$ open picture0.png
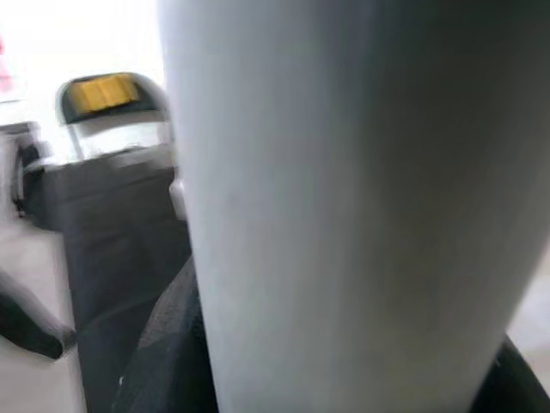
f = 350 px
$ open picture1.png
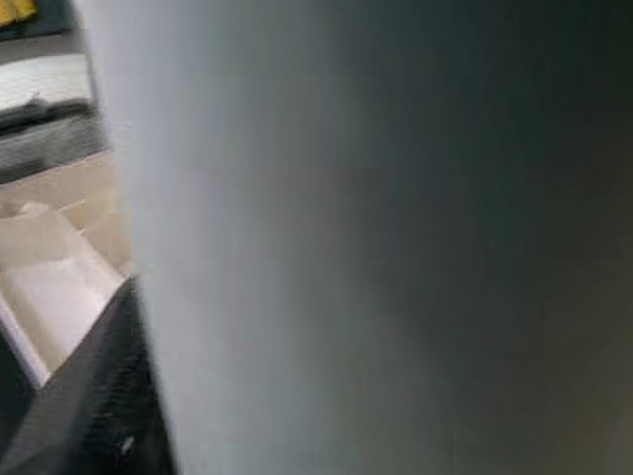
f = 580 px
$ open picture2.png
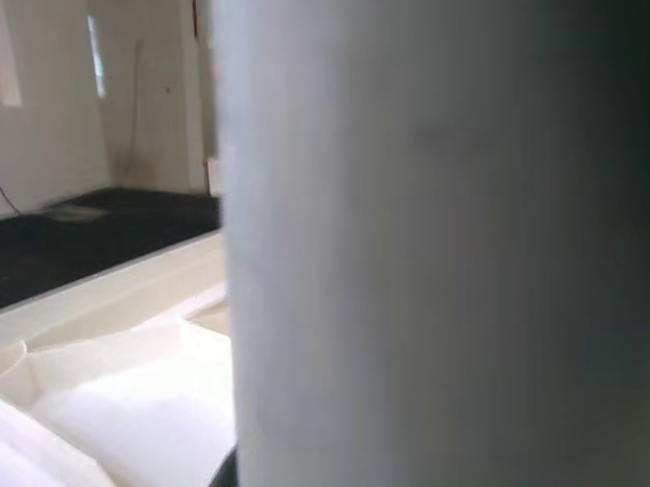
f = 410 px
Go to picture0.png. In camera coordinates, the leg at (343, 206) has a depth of 5.0 centimeters.
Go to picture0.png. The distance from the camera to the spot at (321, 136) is 4.7 centimeters.
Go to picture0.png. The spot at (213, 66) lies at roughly 4.8 centimeters from the camera.
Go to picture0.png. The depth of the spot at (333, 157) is 4.8 centimeters.
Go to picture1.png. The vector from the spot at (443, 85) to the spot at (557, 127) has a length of 0.9 centimeters.
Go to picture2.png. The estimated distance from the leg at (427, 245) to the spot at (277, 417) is 4.1 centimeters.
